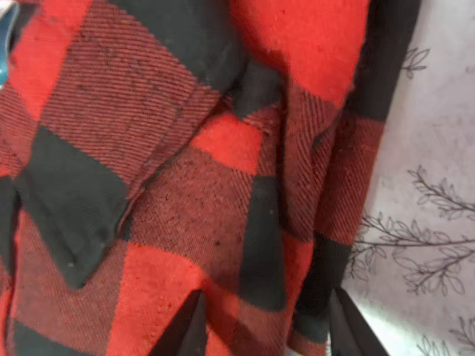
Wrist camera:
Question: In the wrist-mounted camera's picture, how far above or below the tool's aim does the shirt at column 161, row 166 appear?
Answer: up 38 millimeters

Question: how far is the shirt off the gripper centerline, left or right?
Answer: left 31 millimeters

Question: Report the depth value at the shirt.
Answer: about 93 millimeters

